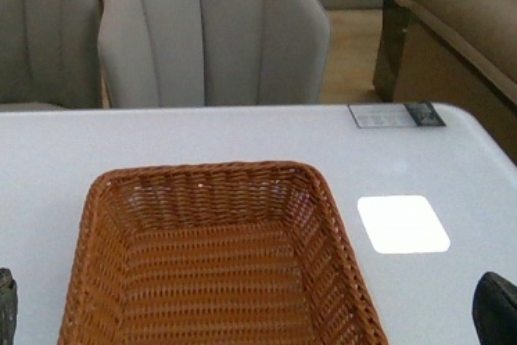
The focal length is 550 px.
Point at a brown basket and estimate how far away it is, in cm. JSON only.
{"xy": [200, 171], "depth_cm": 59.2}
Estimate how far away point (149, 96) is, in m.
1.136
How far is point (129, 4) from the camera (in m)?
1.058
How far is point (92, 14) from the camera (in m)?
1.256
